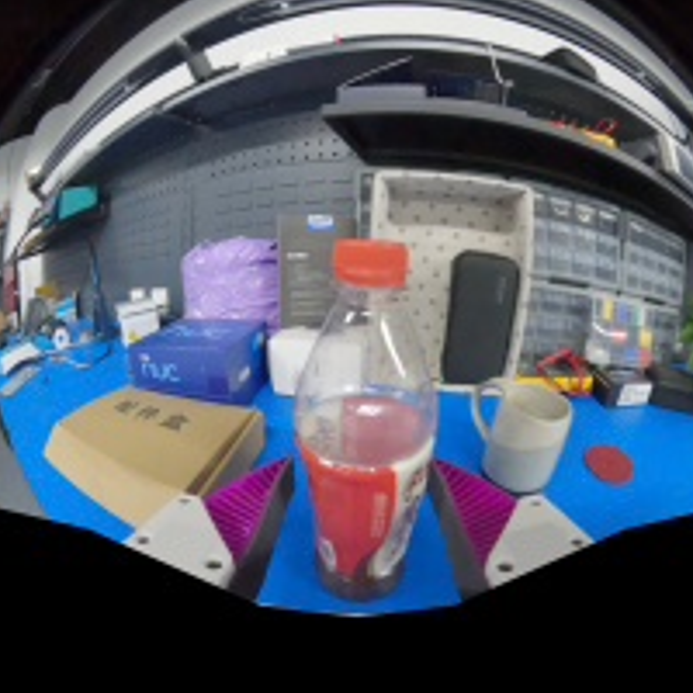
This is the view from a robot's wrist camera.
- depth order pixel (154, 479) vs pixel (272, 486) - farther: pixel (154, 479)
- pixel (597, 355) z distance from camera: 41.9 cm
- shallower of pixel (337, 143) and pixel (386, 275): pixel (386, 275)
- pixel (171, 403) depth (from camera): 31.6 cm
- camera range to pixel (382, 559): 13.5 cm
- distance from pixel (597, 355) to pixel (272, 486): 58.6 cm
- real distance pixel (337, 143) to pixel (382, 559): 77.8 cm
